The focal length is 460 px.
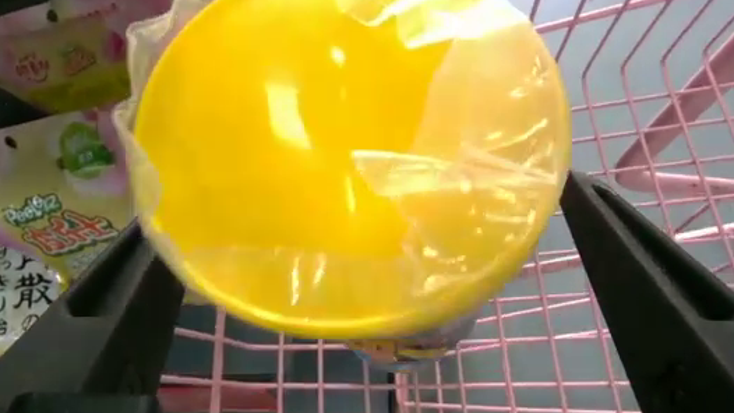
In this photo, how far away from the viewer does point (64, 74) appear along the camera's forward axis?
0.32 metres

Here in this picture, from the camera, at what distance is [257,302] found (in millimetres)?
62

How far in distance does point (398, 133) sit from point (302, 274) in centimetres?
2.5

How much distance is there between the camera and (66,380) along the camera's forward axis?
64mm

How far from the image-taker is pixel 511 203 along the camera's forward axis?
2.58 inches

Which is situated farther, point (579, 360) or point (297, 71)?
point (579, 360)

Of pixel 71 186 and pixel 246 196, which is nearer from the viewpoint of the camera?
pixel 246 196

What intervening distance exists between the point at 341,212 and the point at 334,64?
0.02m

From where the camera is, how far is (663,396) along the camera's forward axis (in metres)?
0.09

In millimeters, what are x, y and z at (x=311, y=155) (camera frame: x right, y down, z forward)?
(-8, -7, 67)

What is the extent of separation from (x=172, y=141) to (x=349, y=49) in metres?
0.03

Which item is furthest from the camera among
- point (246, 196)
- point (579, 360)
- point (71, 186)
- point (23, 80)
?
point (579, 360)

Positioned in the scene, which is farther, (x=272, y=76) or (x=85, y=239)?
(x=85, y=239)

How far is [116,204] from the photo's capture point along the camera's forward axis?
270mm

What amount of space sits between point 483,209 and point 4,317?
52.3cm

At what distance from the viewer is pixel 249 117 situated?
0.221ft

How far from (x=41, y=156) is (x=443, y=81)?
0.942ft

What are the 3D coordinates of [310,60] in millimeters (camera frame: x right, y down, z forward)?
(-9, -22, 70)

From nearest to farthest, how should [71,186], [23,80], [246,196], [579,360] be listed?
[246,196] < [71,186] < [23,80] < [579,360]

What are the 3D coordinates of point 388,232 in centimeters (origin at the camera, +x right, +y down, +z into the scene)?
(0.3, 0.4, 6.4)

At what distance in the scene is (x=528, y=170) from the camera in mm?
68

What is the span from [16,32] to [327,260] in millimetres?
355

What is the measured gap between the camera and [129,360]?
78mm
